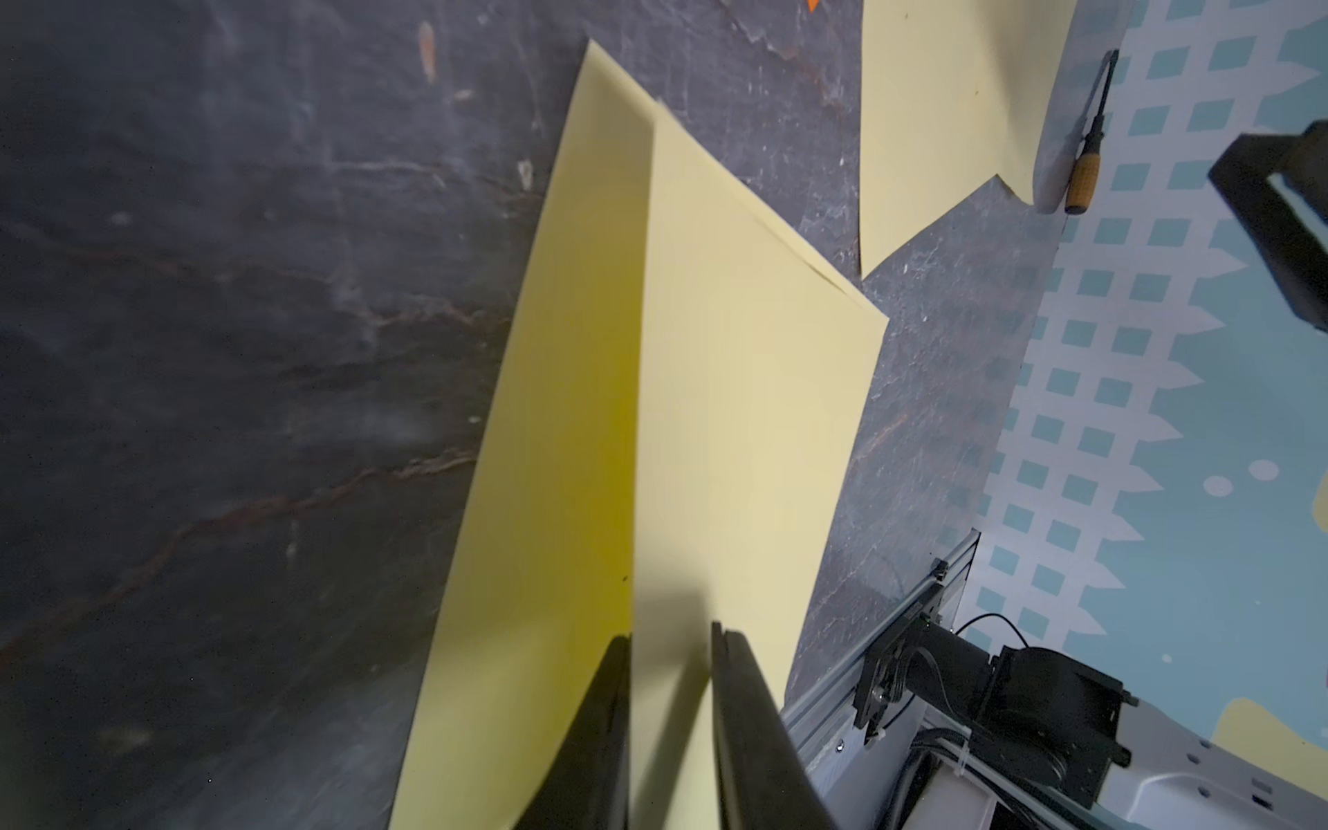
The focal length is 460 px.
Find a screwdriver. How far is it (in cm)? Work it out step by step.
Pixel: (1090, 160)
Opposite edges: (1075, 214), (1116, 49)
Apparent span = √((1116 - 1075)² + (214 - 49)²) = 170 px
True span ≈ 16.7 cm
Distance from the camera = focal length · true span / apparent span = 460 · 16.7 / 170 = 45.2 cm
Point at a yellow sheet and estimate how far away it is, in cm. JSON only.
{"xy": [961, 61], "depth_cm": 21.6}
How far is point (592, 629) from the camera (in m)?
0.130
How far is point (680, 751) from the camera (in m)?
0.087
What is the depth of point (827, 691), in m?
0.319
